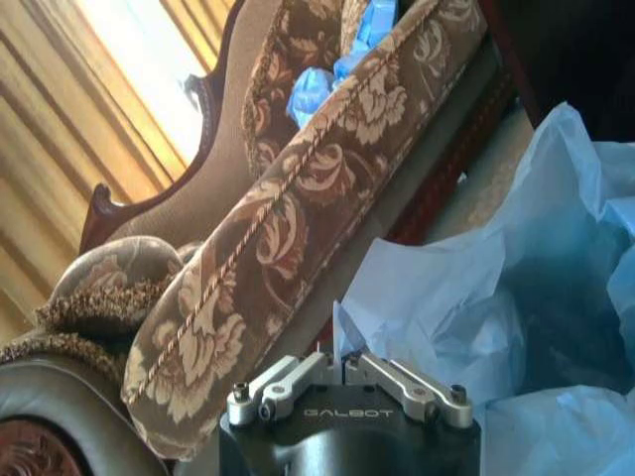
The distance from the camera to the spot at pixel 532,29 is 567 mm.
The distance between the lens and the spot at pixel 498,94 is 1112 mm.
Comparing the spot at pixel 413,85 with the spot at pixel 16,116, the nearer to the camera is the spot at pixel 413,85.
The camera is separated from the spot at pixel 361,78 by 858 mm.
